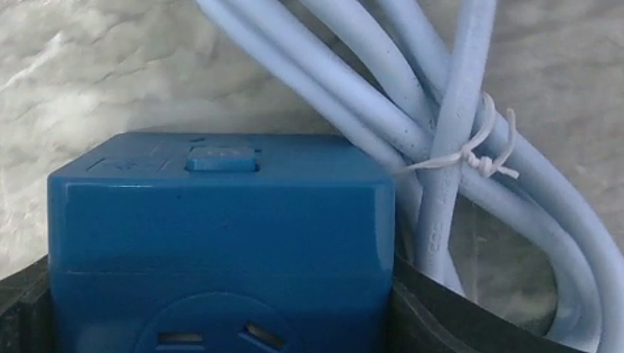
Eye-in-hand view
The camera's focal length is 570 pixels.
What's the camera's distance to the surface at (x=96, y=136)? Looks like 14.3 centimeters.
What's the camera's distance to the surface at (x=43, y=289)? Looks like 9.6 centimeters.
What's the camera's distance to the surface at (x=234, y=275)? Looks like 9.3 centimeters.
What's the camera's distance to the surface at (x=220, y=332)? Looks like 9.4 centimeters.
